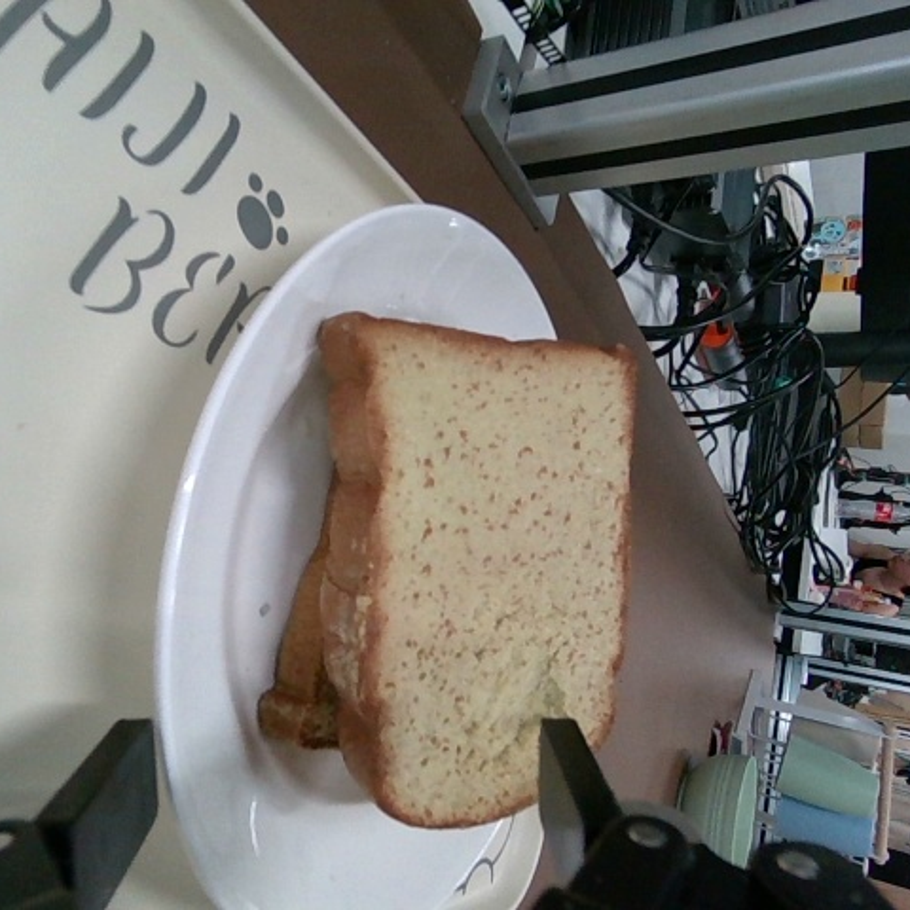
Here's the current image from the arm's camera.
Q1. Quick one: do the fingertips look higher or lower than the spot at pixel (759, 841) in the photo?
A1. higher

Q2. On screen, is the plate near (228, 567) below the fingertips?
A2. no

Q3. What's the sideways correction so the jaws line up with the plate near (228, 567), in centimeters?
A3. 3.3 centimeters to the left

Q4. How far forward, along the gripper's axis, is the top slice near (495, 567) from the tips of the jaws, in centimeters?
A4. 5.0 centimeters

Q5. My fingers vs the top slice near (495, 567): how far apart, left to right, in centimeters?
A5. 3.9 centimeters to the right

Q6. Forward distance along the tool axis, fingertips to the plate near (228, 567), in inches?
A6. 1.2 inches

